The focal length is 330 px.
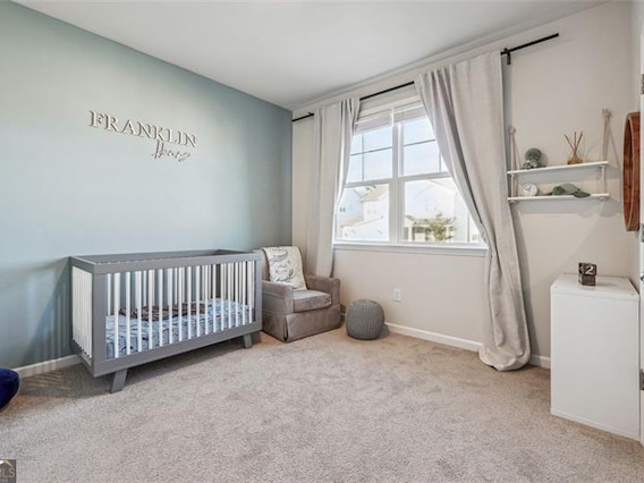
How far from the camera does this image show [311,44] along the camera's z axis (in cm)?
273

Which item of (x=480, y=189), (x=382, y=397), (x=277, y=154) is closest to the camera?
(x=382, y=397)

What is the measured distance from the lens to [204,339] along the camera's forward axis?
2.50 meters

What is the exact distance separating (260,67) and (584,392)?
338 cm

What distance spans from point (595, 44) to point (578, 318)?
72.8 inches

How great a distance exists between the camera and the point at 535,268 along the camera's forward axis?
2.55 m

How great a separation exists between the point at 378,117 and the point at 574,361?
2.60 metres

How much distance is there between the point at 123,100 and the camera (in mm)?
2682

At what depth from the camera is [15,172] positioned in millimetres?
2167

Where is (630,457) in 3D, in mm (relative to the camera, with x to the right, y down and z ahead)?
(1379, 967, 1550)

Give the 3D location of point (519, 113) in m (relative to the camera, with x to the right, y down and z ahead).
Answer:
(1.50, -0.97, 2.60)

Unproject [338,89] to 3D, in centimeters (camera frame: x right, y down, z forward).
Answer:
(17, -164, 359)

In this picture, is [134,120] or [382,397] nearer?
[382,397]

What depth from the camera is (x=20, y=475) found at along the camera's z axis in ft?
4.29

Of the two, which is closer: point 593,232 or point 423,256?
point 593,232

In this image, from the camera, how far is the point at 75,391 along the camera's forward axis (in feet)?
6.63

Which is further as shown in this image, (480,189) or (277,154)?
(277,154)

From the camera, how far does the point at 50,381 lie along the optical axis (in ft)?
7.04

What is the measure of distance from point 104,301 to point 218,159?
190 centimetres

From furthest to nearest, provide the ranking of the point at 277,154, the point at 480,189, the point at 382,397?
the point at 277,154 → the point at 480,189 → the point at 382,397

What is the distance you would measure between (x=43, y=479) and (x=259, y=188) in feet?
9.89

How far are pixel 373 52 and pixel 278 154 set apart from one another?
5.37 feet

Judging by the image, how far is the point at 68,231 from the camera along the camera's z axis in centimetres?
240
